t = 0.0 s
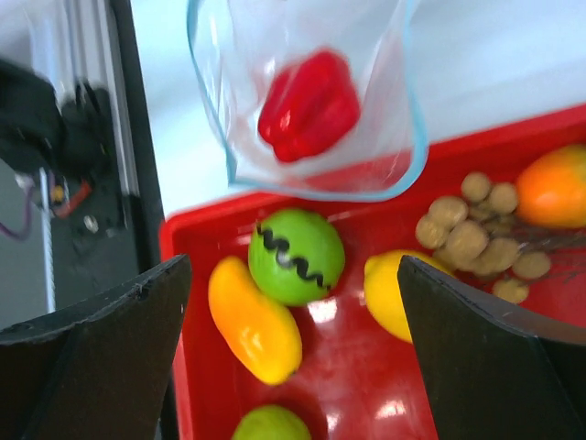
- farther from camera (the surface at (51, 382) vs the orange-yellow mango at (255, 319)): the orange-yellow mango at (255, 319)
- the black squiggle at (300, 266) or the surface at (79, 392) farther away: the black squiggle at (300, 266)
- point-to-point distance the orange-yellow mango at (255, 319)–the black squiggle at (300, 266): 68 mm
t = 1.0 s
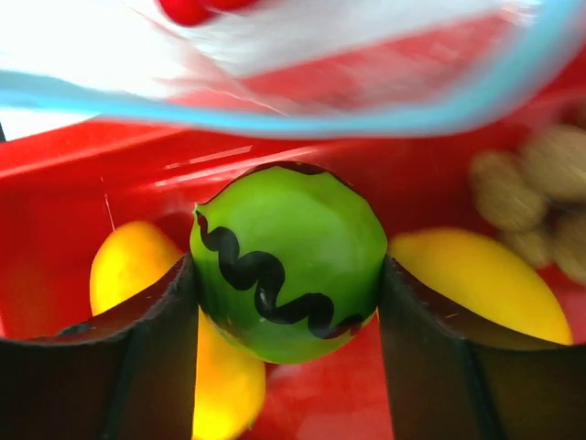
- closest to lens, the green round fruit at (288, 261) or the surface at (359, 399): the green round fruit at (288, 261)
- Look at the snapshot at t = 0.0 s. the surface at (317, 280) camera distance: 282 mm
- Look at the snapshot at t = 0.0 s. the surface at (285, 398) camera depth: 335 mm
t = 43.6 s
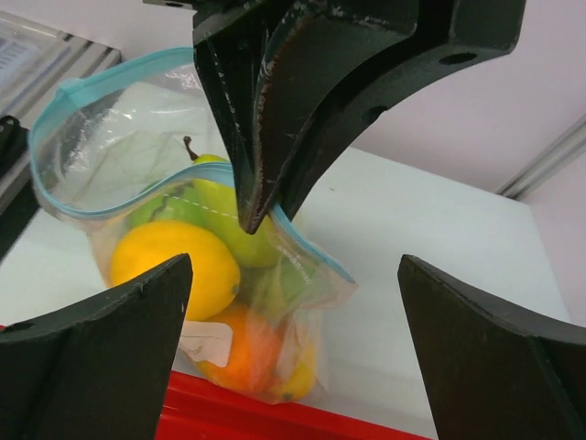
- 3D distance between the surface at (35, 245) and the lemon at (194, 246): 237 mm
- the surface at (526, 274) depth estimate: 530 mm
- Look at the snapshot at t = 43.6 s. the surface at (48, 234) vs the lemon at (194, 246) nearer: the lemon at (194, 246)
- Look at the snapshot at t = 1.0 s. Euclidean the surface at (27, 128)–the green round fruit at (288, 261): 212 mm
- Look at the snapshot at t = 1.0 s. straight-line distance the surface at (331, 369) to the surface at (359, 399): 24 mm
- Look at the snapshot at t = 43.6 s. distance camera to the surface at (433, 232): 522 mm
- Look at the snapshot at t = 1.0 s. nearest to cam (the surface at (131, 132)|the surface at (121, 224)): the surface at (131, 132)
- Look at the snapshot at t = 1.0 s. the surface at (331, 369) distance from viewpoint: 207 mm
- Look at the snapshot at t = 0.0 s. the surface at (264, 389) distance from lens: 341 mm
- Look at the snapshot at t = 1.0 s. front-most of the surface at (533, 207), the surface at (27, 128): the surface at (533, 207)
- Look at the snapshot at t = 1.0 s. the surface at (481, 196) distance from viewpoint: 152 mm
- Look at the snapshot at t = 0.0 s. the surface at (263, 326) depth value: 303 mm
